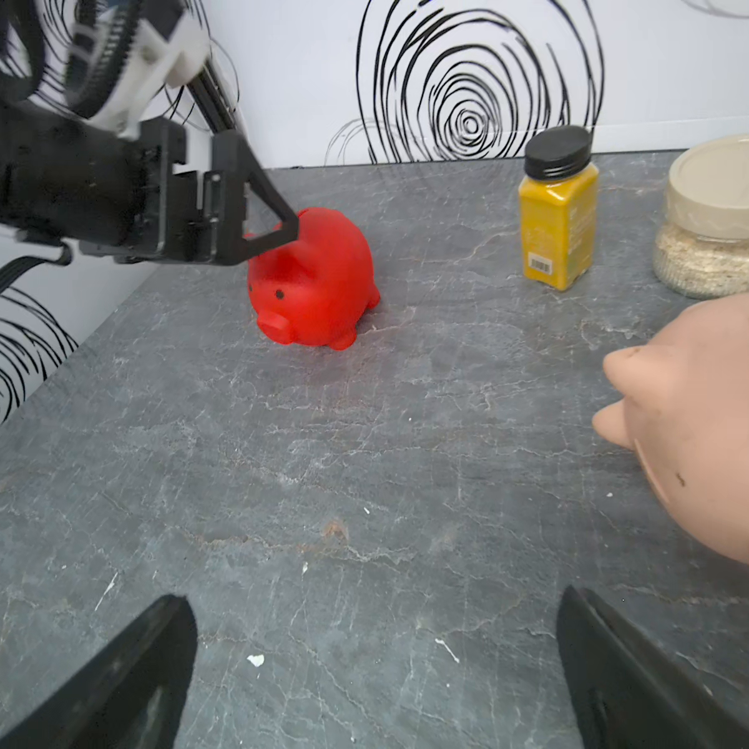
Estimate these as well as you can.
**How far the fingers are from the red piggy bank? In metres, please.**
0.265 m

